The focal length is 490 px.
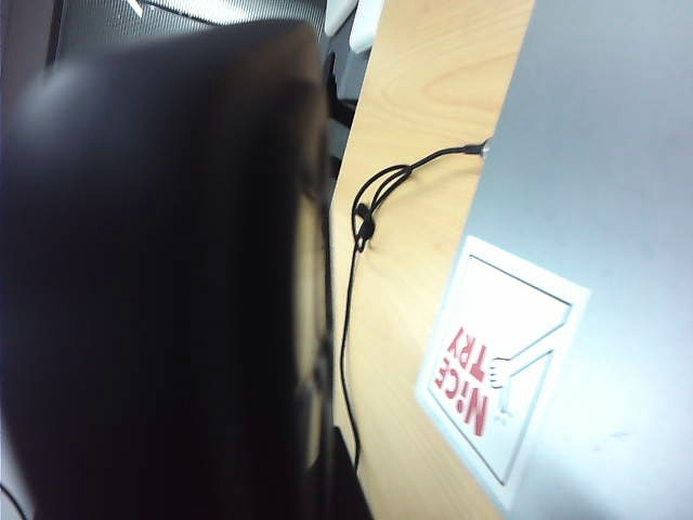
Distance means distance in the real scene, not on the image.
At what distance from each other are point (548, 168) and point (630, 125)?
4.0 centimetres

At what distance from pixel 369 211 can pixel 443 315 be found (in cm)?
22.2

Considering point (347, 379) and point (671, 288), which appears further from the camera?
point (347, 379)

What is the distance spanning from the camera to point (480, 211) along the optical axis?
248mm

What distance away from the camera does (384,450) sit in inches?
13.65

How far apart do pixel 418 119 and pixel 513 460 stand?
0.950ft

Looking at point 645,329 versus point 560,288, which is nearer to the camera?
point 645,329

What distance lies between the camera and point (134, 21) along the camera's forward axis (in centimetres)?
402.5

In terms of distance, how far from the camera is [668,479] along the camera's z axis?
13.2 cm

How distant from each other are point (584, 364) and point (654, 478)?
0.132 feet

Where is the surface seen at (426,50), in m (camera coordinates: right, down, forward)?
(0.063, -0.177, 0.422)

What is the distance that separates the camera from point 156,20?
13.186 feet

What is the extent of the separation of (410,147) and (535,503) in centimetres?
29.6

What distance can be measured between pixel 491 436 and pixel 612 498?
63 mm

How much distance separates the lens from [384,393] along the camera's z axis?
1.198 feet

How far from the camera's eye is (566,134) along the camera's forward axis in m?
0.197

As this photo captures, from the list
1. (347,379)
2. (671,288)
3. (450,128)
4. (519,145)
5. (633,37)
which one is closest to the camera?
(671,288)

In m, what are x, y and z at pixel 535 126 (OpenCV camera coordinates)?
(0.080, -0.058, 0.217)

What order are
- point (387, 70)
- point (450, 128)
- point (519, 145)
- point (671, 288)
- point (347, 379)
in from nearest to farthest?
point (671, 288) → point (519, 145) → point (450, 128) → point (347, 379) → point (387, 70)

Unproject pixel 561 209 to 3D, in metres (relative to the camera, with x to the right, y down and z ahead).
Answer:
(0.081, -0.019, 0.192)

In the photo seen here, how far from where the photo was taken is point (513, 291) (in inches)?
8.25

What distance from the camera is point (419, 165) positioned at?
0.361 metres

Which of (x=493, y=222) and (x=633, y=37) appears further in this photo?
(x=493, y=222)
